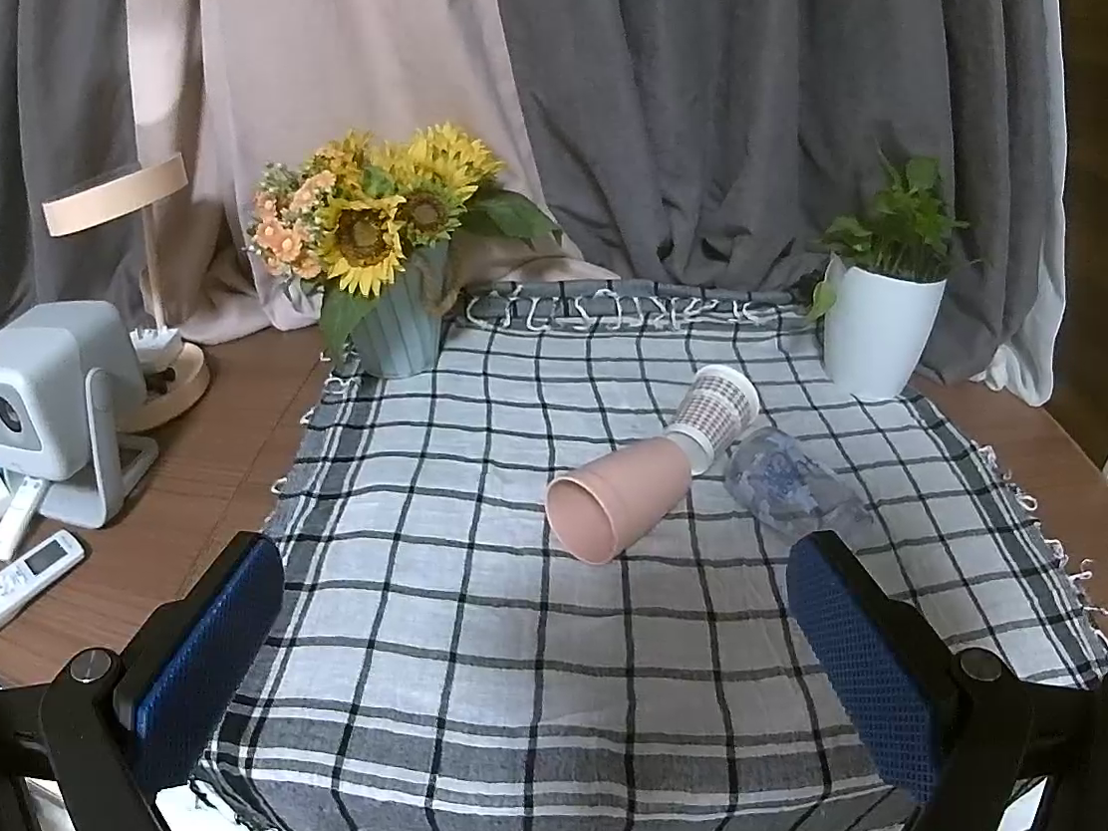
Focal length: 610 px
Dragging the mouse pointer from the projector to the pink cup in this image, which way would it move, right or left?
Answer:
right
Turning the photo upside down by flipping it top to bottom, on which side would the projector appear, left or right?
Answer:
left
